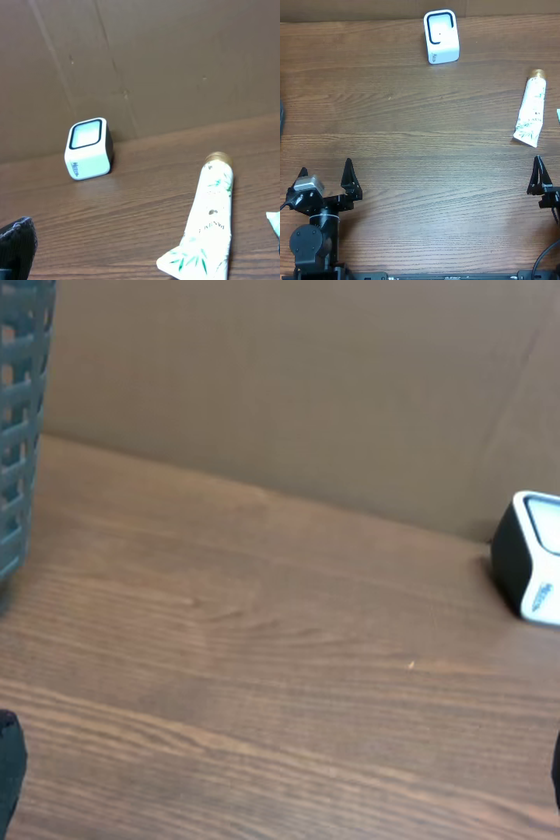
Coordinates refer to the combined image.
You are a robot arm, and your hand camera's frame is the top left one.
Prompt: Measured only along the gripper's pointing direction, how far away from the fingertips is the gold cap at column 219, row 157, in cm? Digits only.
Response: 27.7

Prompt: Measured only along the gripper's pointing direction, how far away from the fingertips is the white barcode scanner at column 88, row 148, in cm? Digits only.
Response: 39.3

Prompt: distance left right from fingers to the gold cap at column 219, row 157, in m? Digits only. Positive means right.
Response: 0.097

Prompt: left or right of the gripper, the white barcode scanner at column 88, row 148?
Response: left

